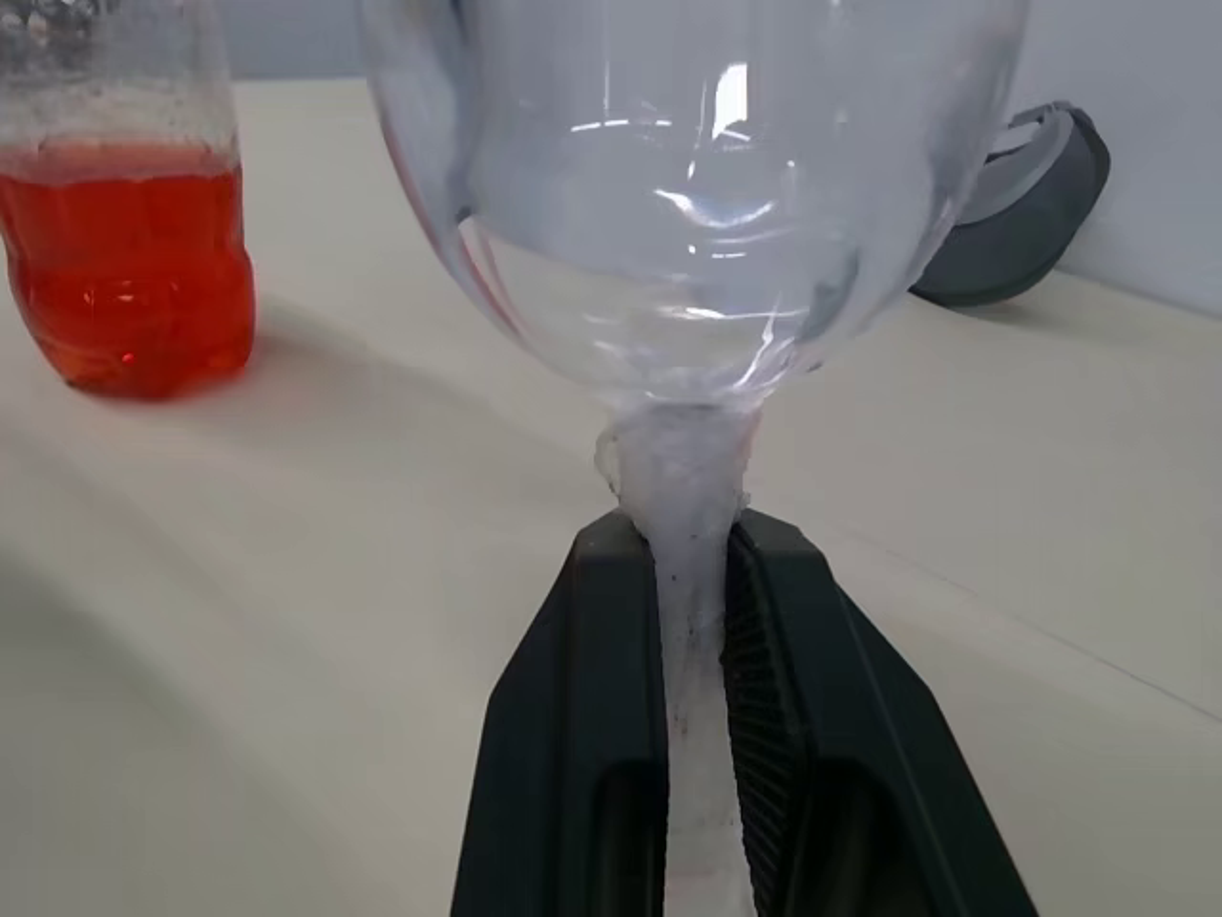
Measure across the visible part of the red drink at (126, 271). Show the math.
True span ~ 7.5 cm
Edge pixels: (126, 146), (126, 396)
Apparent span = 396 - 146 = 250 px
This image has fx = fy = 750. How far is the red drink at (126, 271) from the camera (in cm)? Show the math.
Distance = focal length * true span / apparent span = 750 * 7.5 / 250 = 22.5 cm
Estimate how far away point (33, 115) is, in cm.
19.4
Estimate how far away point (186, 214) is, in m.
0.22
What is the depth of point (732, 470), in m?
0.09
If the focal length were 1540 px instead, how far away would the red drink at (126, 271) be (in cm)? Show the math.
Distance = focal length * true span / apparent span = 1540 * 7.5 / 250 = 46.2 cm
